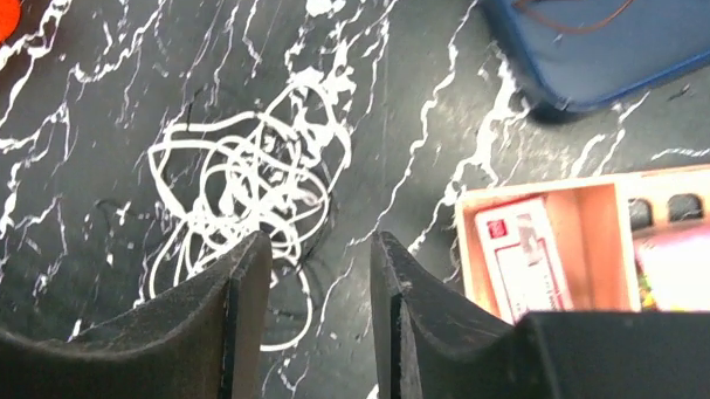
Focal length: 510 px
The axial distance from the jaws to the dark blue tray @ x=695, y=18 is 15 cm.
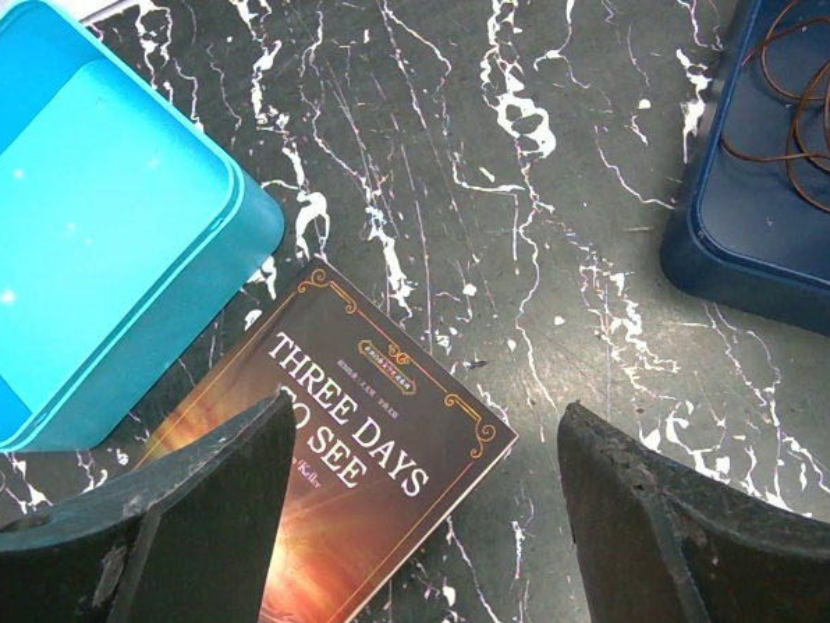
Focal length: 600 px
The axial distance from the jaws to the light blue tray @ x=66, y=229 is 20 cm.
